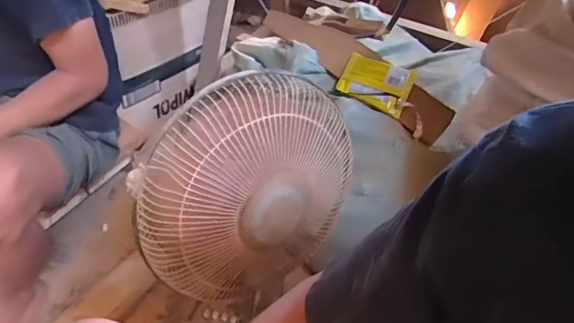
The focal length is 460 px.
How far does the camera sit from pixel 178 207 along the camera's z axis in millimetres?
548

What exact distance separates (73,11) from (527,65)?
676 mm

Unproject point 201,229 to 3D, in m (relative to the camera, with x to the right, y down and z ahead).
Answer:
(-0.105, 0.084, 0.570)

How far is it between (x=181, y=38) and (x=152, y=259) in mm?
798

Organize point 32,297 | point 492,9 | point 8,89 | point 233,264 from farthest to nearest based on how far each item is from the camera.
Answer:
point 492,9
point 32,297
point 8,89
point 233,264

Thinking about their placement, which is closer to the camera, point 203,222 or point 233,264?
point 203,222

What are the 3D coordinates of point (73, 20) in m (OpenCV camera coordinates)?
(-0.345, -0.229, 0.750)

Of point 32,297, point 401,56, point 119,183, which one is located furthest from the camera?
point 119,183

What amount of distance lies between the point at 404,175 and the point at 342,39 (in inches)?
13.17

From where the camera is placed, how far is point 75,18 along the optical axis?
748 millimetres

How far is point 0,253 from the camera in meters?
0.647

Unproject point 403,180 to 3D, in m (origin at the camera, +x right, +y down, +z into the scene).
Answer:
(0.222, 0.036, 0.881)

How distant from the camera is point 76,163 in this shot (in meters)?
0.840

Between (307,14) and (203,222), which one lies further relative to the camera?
(307,14)

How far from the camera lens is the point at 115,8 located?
41.97 inches

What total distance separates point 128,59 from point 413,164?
720 millimetres

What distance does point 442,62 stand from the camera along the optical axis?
39.76 inches

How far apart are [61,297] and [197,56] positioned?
697 mm

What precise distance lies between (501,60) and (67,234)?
982 millimetres

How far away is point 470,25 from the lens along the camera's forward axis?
175.1cm

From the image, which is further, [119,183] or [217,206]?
[119,183]

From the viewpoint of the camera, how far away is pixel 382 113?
2.882ft

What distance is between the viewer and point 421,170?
2.878 ft
